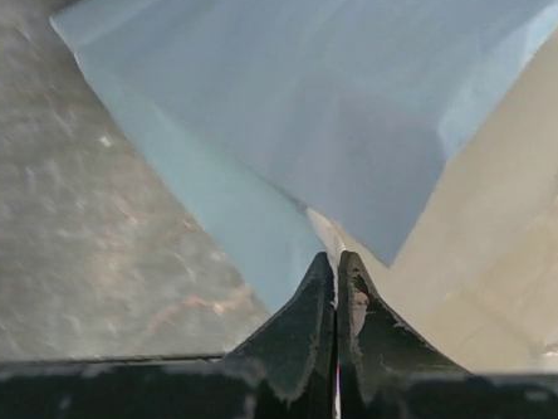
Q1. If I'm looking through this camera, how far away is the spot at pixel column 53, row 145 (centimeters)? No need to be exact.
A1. I'd say 34 centimeters.

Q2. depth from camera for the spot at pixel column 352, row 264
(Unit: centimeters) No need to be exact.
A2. About 13 centimeters.

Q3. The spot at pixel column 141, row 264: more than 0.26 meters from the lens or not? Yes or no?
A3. yes

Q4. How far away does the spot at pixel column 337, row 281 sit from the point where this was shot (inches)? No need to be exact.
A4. Close to 5 inches.

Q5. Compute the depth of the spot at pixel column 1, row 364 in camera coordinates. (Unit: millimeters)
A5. Somewhere near 380 millimeters.

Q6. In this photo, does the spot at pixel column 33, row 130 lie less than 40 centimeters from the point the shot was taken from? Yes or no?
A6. yes

